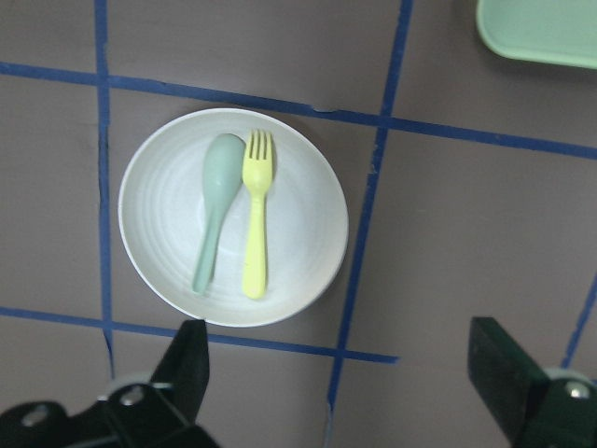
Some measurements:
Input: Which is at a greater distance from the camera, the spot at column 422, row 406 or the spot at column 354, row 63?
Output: The spot at column 422, row 406.
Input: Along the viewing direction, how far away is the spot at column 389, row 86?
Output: 36.7 centimeters.
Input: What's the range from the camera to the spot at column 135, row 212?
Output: 38.0 centimeters.
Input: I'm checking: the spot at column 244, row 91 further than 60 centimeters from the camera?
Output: No.
